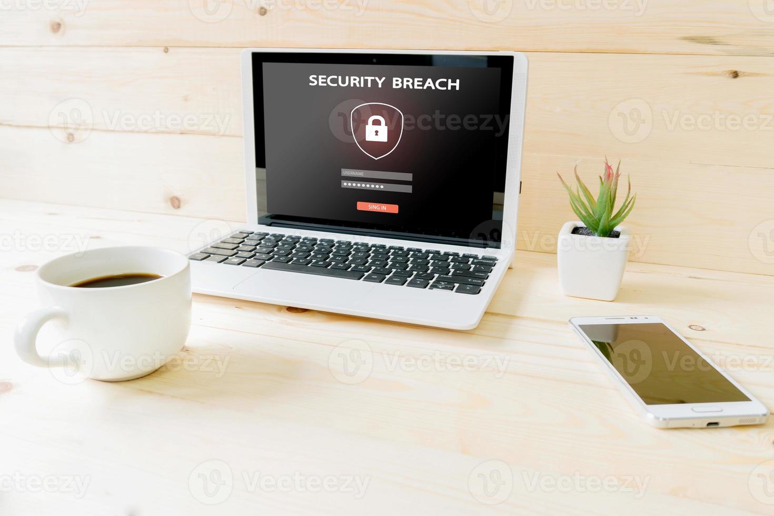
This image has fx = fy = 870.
For a two-finger grasp, how wide is the laptop at x=375, y=183? Answer: about 25.6 cm
What is the distance between the spacebar key at x=313, y=270 and the white coffee cup at x=109, y=313, measured point to point? Answer: about 20.6 cm
For a two-finger grasp, how wide is the white ceramic pot? Answer: about 6.0 cm
How long is the laptop keyboard, measured along its longest visible side? Answer: about 24.4 cm
Estimate the white coffee cup's real width, not how big it looks in the image. Answer: about 11.0 cm
I'd like the distance from the camera to the white ceramic pot. Answer: about 67.3 cm
